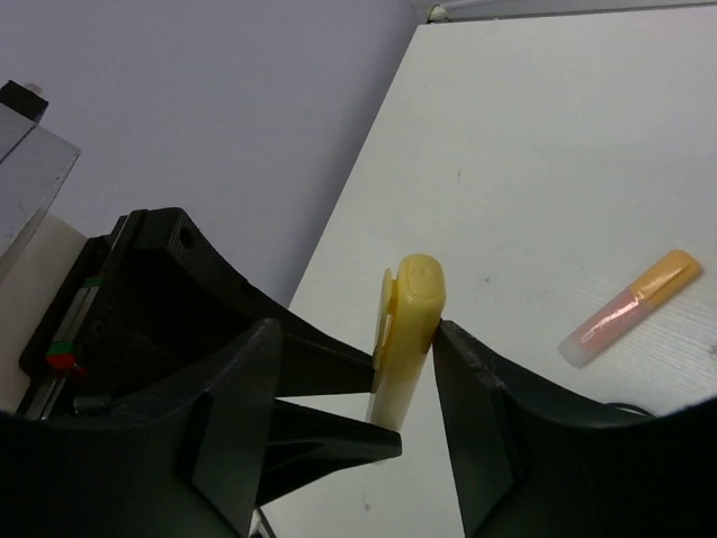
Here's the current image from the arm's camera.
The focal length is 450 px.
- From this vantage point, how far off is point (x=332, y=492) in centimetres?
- 51.8 cm
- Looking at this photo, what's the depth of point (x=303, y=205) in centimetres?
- 66.4 cm
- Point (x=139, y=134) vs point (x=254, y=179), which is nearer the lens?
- point (x=139, y=134)
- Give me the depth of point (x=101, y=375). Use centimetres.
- 11.3 cm
